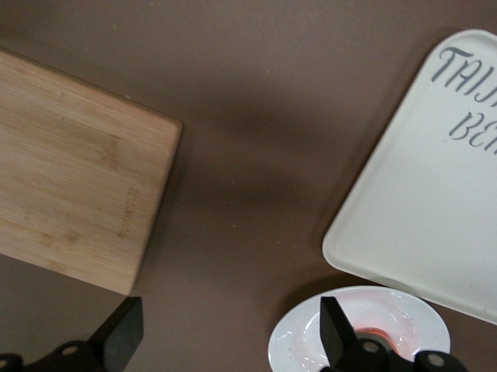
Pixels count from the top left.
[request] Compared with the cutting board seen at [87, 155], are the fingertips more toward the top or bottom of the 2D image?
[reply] The fingertips are nearer the bottom of the 2D image than the cutting board seen at [87, 155].
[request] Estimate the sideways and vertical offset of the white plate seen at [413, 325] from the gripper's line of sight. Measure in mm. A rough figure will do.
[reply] Shift 218 mm right and 131 mm down.
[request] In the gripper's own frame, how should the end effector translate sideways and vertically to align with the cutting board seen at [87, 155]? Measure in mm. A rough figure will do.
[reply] The gripper should go 158 mm left and 84 mm up.
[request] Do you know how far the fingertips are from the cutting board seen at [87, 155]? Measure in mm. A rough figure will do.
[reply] approx 234 mm
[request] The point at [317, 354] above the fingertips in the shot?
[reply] No.
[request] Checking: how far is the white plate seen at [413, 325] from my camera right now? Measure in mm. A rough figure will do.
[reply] The depth is 381 mm.
